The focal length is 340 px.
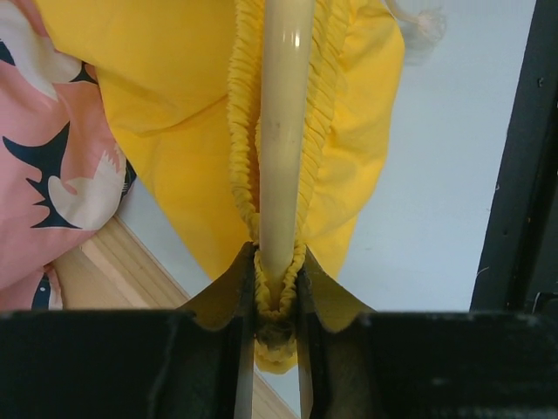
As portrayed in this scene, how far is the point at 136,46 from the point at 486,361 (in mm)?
300

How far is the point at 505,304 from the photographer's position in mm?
306

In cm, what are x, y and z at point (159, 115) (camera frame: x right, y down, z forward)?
(-10.7, -8.4, 29.7)

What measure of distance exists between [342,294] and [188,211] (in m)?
0.227

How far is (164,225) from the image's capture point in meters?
0.354

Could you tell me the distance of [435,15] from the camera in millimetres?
258

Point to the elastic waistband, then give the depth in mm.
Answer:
[246,131], 136 mm

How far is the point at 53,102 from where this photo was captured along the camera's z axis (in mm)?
266

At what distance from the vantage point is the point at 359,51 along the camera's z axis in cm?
20.1

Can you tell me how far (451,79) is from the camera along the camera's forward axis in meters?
0.267

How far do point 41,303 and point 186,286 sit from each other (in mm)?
163

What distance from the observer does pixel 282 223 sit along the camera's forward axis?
0.100 metres

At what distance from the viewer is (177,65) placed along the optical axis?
0.880ft

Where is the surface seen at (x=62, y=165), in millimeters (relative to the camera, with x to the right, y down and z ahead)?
(-182, -39, 279)

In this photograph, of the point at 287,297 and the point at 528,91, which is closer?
the point at 287,297

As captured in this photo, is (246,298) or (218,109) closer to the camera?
(246,298)

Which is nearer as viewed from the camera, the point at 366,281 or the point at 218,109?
the point at 218,109

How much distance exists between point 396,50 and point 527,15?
0.122 meters
